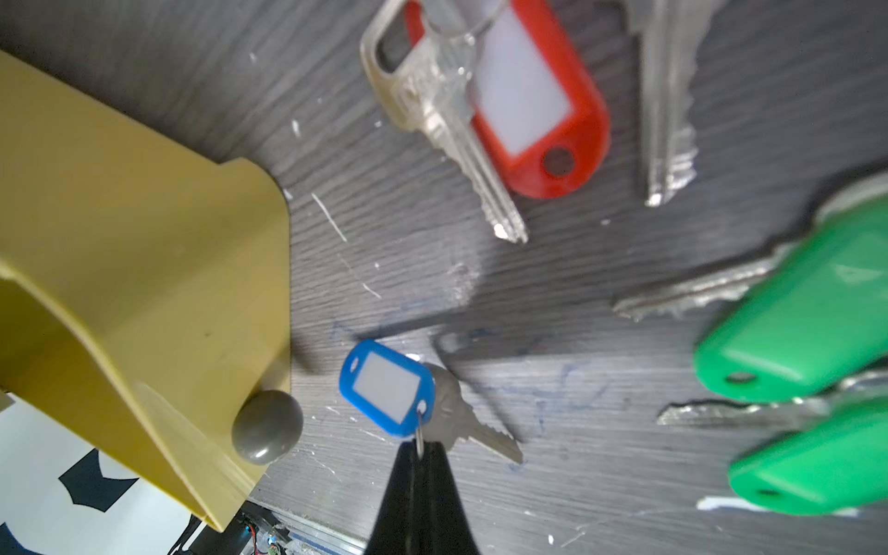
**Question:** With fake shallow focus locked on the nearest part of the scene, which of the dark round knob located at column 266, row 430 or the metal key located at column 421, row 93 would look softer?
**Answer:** the dark round knob

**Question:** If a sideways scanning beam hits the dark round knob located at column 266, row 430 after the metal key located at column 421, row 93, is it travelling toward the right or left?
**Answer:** left

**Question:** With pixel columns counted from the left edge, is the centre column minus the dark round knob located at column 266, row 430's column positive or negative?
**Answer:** positive

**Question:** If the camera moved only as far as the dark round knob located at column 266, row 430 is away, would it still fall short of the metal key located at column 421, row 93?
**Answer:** no

